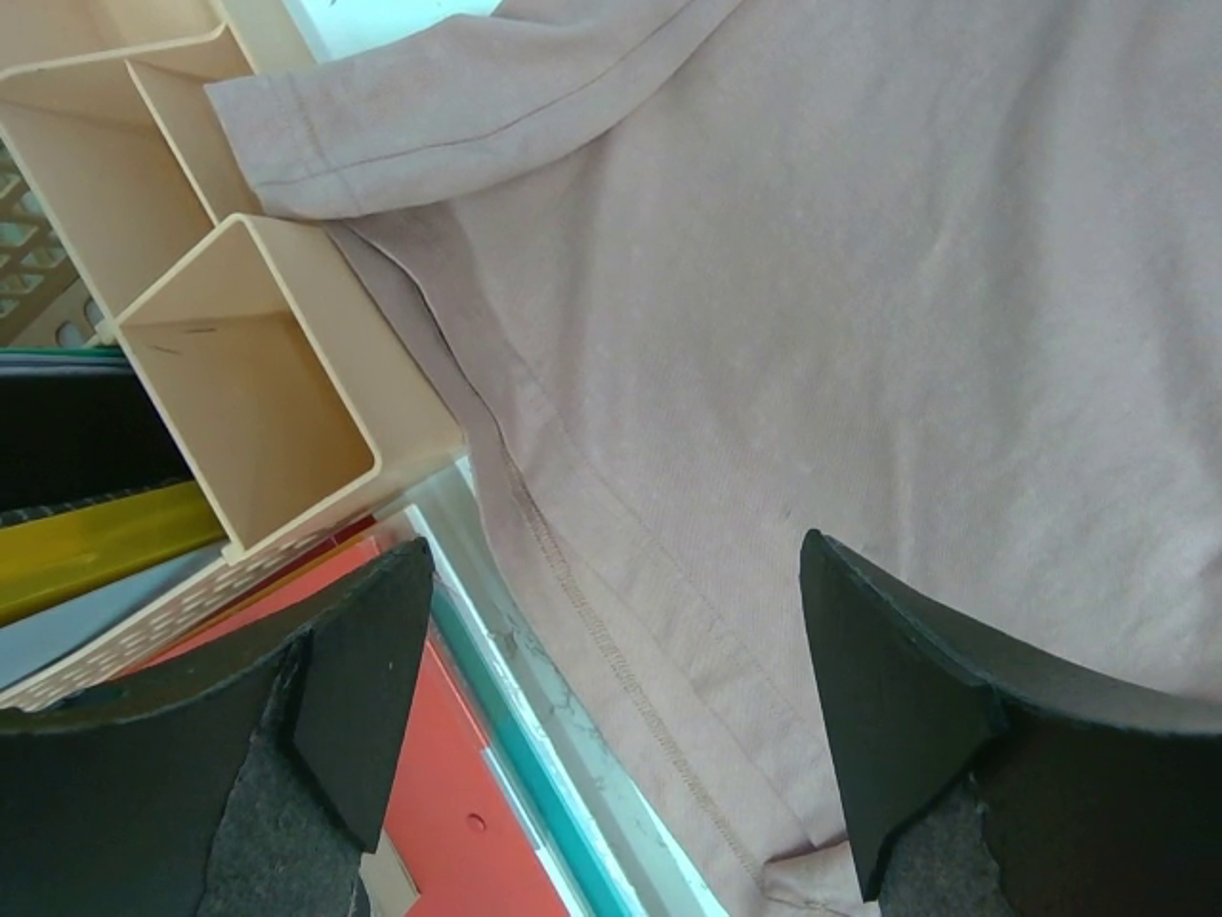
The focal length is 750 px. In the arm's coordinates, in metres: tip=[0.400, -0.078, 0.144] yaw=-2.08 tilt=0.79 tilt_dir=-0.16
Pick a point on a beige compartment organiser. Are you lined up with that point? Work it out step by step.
Beige compartment organiser: at (294, 402)
Going straight down, the gripper lands at: (733, 461)
Gap right in the image ~ -0.158 m
Gap up in the image ~ 0.021 m
Image right, in the arm's axes = (cos(yaw), sin(yaw)) = (cos(-2.08), sin(-2.08)) = (-0.487, -0.873)
Image up, in the arm's axes = (-sin(yaw), cos(yaw)) = (0.873, -0.487)
Move = gap right * image right + gap up * image up = -0.158 * (-0.487, -0.873) + 0.021 * (0.873, -0.487) = (0.095, 0.128) m
Target = tip + move = (0.400, -0.078) + (0.095, 0.128) = (0.495, 0.050) m
Distance to move = sqrt(0.095**2 + 0.128**2) = 0.159 m
Lined up (within 0.02 m)? 0.159 >= 0.02, so no
